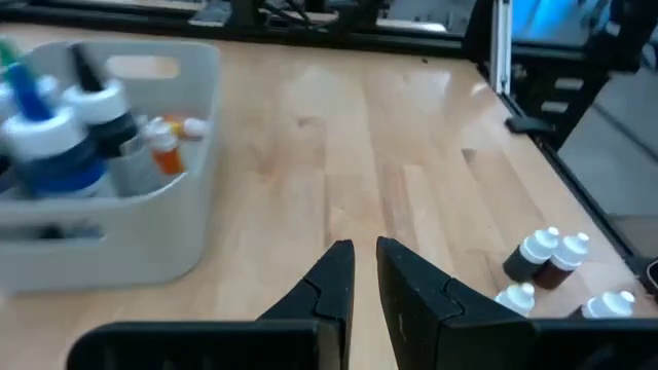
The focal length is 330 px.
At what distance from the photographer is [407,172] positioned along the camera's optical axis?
1.039 feet

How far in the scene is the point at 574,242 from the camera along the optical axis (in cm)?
20.8

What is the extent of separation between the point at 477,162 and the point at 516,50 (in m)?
0.330

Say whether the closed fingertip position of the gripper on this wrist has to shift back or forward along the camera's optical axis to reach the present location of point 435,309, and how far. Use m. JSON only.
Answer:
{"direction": "back", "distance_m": 0.049}

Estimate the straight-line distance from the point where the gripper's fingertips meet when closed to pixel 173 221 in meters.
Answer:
0.124

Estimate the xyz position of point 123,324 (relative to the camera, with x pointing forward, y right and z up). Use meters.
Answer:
(0.035, -0.022, -0.015)

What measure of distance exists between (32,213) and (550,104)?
27.36 inches

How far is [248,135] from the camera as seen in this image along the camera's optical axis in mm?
339

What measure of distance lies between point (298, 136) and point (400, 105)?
14.5 centimetres

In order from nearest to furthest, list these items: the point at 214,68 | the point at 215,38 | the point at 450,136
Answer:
the point at 214,68
the point at 450,136
the point at 215,38

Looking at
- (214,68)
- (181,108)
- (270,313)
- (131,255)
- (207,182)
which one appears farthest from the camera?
(181,108)

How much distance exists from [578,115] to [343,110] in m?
0.471

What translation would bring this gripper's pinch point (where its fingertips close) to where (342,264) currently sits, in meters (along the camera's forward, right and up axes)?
(-0.027, -0.007, 0.000)

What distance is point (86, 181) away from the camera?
180 millimetres

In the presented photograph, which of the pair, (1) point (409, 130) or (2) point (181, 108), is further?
(1) point (409, 130)

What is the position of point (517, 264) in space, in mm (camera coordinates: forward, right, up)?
(223, 126, -51)

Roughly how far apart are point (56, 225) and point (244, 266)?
106 millimetres

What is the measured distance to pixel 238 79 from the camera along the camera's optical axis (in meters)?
0.427

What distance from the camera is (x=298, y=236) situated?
250 mm

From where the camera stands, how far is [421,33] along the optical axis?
1.881 ft

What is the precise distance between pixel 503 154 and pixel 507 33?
22.9cm

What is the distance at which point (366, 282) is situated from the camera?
0.227 m

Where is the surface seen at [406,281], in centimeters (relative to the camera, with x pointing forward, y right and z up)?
(7.4, 1.7, -2.1)

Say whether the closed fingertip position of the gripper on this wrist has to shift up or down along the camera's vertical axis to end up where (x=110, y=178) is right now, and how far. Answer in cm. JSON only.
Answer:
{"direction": "up", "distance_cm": 2.5}

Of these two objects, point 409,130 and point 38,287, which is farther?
point 409,130

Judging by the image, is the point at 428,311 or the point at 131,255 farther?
the point at 131,255

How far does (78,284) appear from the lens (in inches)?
7.84
